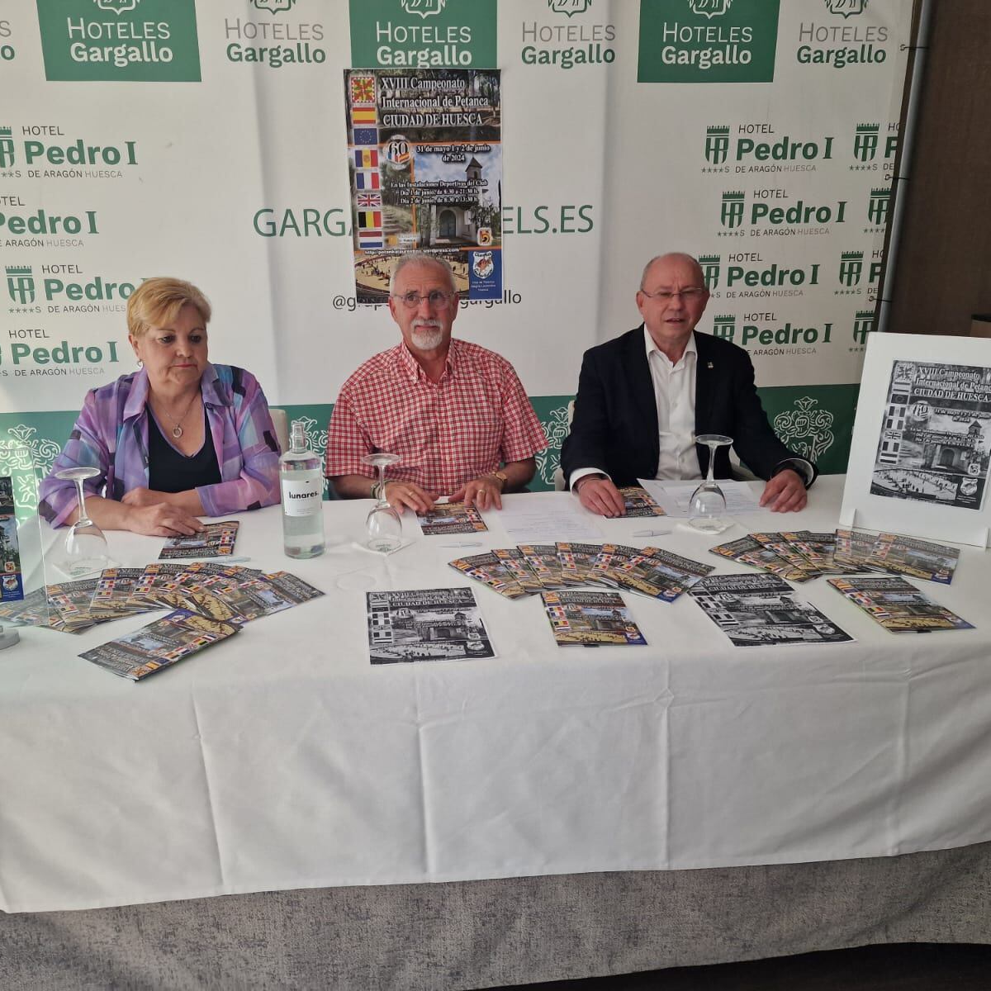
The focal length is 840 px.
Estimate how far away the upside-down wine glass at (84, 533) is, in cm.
185.1
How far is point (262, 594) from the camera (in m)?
1.721
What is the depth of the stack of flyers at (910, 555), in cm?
183.1
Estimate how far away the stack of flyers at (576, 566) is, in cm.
185.0
